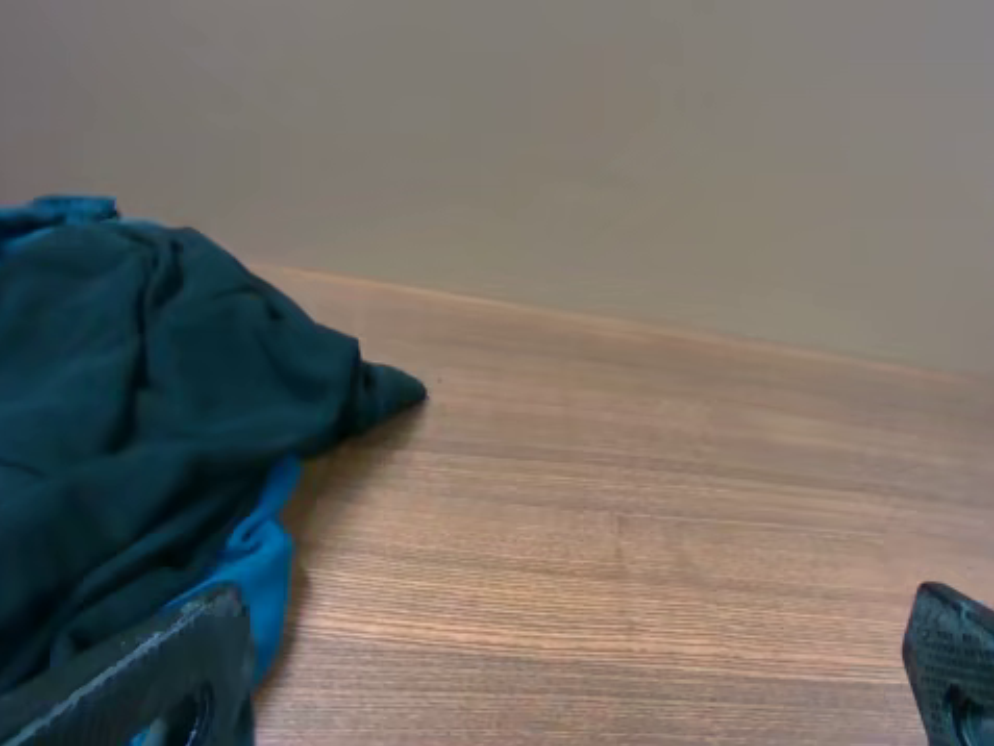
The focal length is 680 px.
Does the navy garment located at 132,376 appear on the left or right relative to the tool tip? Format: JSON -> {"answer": "left"}
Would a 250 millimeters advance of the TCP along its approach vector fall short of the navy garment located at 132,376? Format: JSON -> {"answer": false}
